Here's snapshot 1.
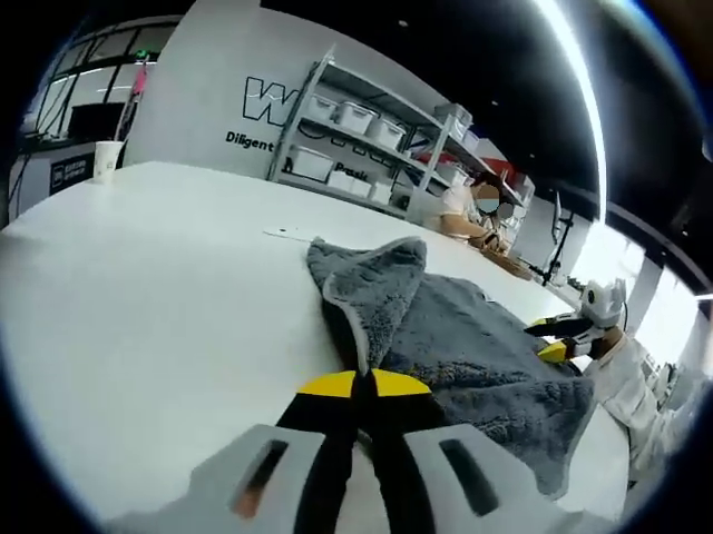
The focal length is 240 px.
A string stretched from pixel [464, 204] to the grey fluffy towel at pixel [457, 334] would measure 54.4in.
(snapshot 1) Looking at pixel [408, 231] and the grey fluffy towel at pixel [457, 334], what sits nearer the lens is the grey fluffy towel at pixel [457, 334].
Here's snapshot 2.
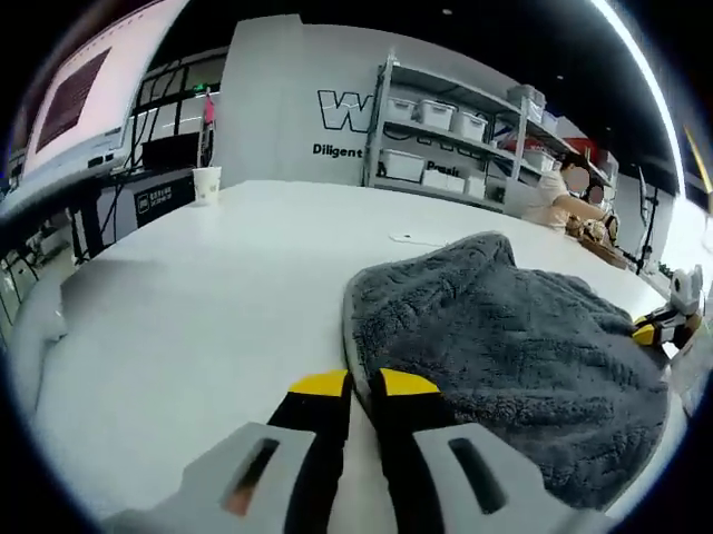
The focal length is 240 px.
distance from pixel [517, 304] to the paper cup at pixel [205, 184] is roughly 22.4in
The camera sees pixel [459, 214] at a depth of 27.2in.
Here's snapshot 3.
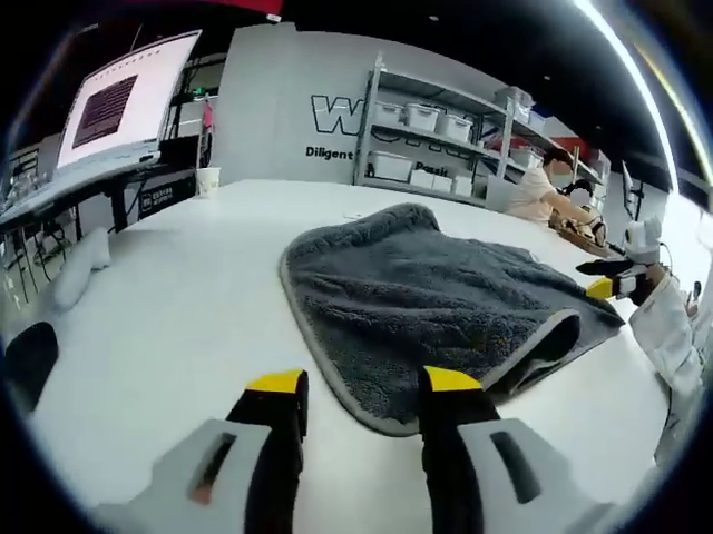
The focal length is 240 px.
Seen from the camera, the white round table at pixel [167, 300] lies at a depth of 6.1in.
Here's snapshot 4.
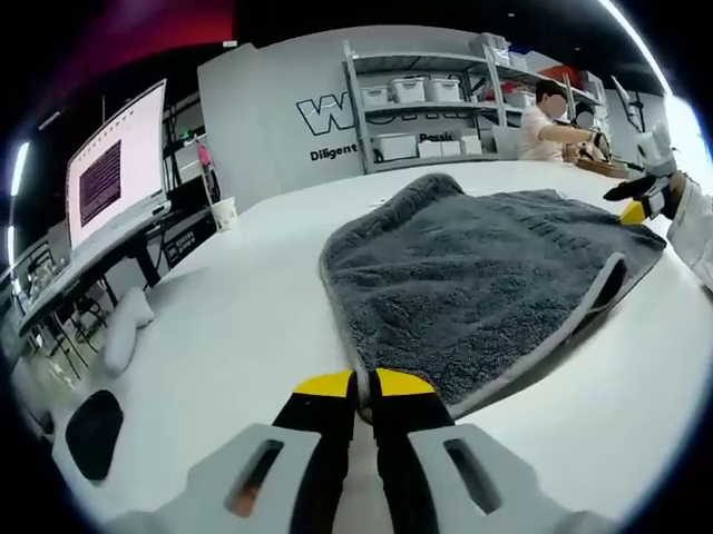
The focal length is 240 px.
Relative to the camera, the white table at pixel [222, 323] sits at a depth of 7.7in.
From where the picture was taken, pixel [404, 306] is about 6.4in away.
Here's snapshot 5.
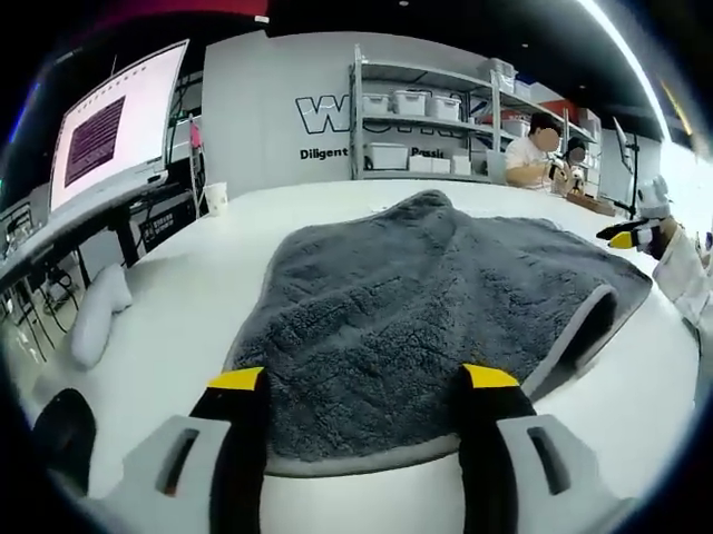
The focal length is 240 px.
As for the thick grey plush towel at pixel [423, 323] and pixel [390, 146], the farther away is pixel [390, 146].
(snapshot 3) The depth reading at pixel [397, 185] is 86.9in.
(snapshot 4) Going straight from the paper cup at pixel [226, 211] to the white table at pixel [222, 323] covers 19.3in.
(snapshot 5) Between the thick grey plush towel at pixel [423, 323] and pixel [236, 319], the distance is 5.5in.
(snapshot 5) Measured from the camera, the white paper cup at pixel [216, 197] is 20.1in away.
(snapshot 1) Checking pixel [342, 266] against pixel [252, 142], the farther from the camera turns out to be pixel [252, 142].
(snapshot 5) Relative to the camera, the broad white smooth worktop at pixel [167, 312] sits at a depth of 6.6in.
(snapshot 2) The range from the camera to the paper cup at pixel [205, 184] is 15.8in.
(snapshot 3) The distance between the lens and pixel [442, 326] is 5.7in.
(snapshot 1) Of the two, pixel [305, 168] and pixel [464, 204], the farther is pixel [305, 168].
